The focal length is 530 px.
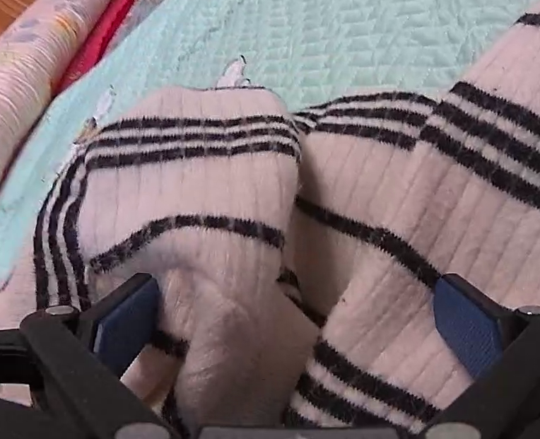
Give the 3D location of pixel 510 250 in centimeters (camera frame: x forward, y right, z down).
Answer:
(14.5, 7.1, 1.1)

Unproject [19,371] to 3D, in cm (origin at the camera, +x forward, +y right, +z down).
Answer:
(8.5, -4.5, 2.8)

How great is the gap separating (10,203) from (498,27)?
2.901 ft

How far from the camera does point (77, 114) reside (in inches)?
36.00

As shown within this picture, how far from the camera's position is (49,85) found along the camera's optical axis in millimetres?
1139

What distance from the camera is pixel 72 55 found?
4.064 ft

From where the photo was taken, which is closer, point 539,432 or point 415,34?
point 539,432

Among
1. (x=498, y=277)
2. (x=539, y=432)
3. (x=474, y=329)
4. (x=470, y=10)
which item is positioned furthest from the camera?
(x=470, y=10)

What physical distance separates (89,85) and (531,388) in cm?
107.3

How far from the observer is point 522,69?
151mm

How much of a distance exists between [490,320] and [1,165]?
1.034 meters

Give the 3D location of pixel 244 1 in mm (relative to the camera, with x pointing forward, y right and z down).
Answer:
(596, -33, -261)

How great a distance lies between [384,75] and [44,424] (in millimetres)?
269

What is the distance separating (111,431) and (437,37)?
0.269 m

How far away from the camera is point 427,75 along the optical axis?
0.848ft

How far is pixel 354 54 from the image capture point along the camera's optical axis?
1.075 ft

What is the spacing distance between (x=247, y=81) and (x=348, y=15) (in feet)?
0.358

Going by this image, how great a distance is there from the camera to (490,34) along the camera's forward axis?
237 millimetres

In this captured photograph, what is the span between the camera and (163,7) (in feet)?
3.105

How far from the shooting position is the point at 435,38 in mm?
272

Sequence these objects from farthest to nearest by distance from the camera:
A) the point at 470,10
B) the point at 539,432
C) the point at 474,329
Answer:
the point at 470,10 → the point at 474,329 → the point at 539,432

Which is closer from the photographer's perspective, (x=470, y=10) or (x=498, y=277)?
(x=498, y=277)
